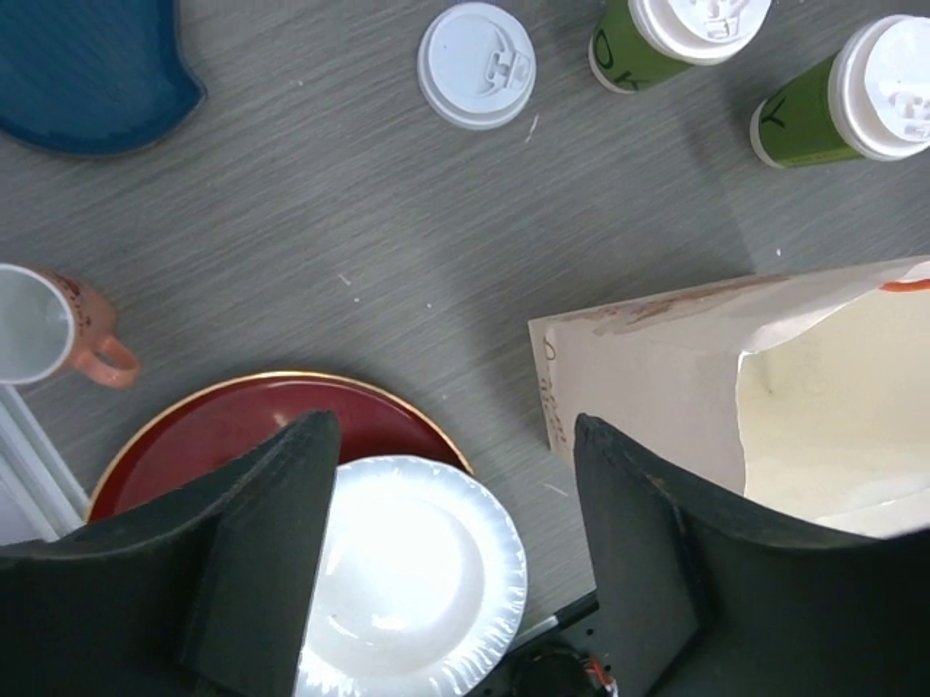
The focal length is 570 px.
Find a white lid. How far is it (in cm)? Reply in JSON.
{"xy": [475, 61], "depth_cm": 41.5}
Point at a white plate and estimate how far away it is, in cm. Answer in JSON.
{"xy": [422, 577], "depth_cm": 44.7}
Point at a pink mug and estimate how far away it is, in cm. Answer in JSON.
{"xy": [76, 312], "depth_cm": 32.9}
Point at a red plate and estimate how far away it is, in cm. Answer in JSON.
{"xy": [221, 421], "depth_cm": 42.1}
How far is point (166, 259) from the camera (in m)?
0.409
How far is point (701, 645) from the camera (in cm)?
7.2
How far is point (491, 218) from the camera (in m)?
0.445
